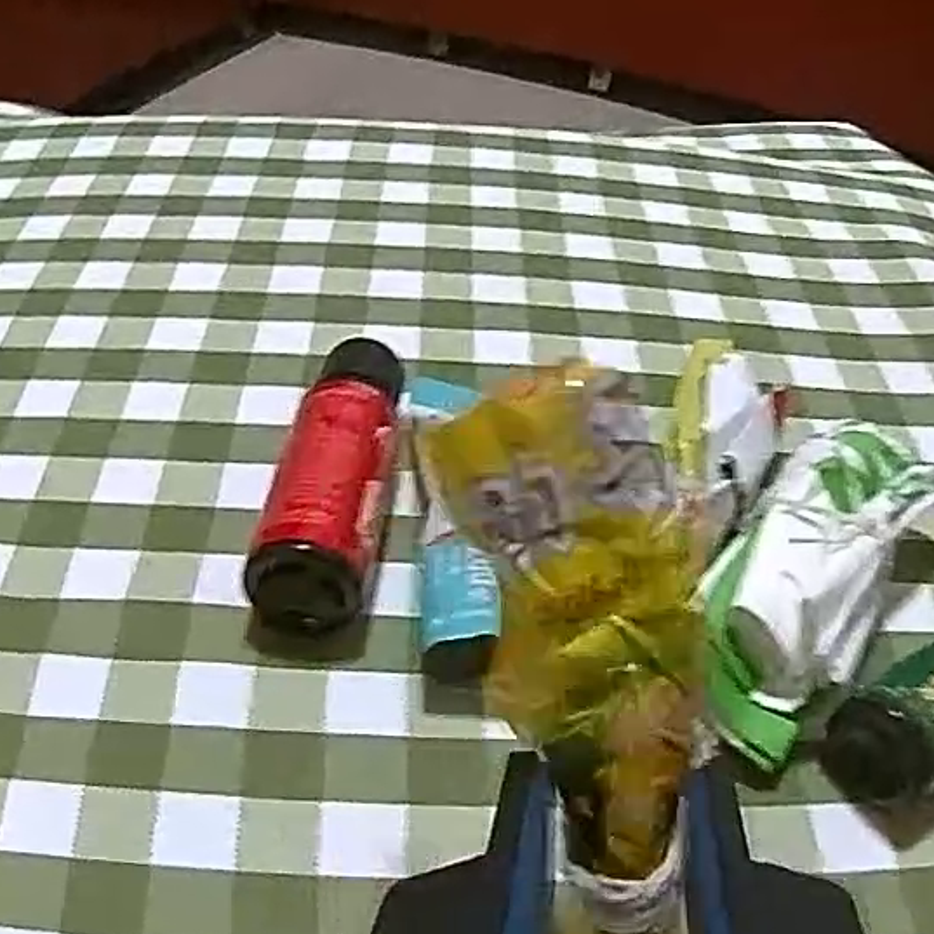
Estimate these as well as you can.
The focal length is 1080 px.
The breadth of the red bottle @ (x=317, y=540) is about 2.3 cm.
